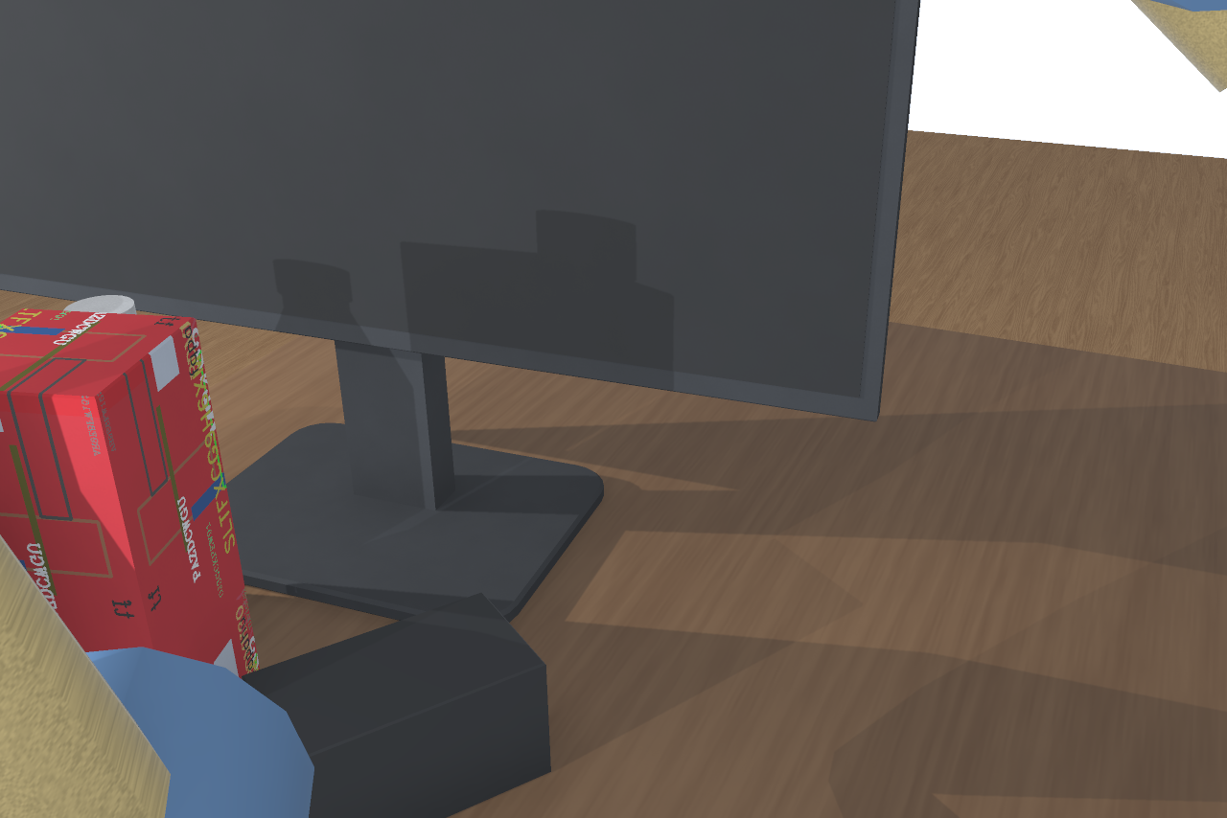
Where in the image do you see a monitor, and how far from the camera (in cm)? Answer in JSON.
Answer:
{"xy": [466, 232], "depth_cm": 59.5}

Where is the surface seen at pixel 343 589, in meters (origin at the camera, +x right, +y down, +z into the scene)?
(-0.142, 0.095, 0.625)

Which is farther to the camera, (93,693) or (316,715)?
(316,715)

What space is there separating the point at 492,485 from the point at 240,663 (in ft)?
0.77

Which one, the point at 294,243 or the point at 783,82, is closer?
the point at 783,82

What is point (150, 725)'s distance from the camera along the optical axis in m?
0.28

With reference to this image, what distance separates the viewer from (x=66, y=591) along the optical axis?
433 mm

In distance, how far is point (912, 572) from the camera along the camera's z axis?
2.134 ft

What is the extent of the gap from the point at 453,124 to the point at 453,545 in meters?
0.23

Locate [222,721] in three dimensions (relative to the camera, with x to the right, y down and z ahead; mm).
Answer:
(-97, 78, 295)

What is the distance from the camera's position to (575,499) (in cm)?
70.4

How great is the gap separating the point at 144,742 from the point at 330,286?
0.40 metres

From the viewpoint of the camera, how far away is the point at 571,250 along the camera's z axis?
1.896ft

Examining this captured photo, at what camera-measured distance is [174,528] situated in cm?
44.9

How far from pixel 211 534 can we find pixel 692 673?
0.24m

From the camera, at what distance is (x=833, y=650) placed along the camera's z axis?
59.1 centimetres

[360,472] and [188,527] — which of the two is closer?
[188,527]

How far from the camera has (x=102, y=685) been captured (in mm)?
258
